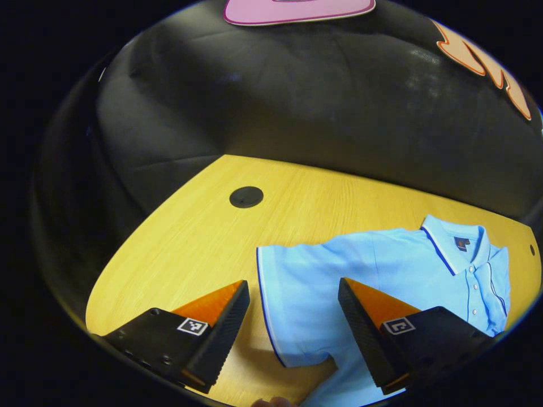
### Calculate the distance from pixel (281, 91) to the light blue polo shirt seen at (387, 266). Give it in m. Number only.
0.310

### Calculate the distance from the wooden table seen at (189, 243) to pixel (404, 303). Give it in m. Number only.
0.234

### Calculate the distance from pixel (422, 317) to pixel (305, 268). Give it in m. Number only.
0.131

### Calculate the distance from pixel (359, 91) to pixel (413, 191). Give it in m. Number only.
0.226

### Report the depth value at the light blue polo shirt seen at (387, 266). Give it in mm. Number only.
158

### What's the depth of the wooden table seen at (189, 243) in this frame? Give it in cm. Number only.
21.0

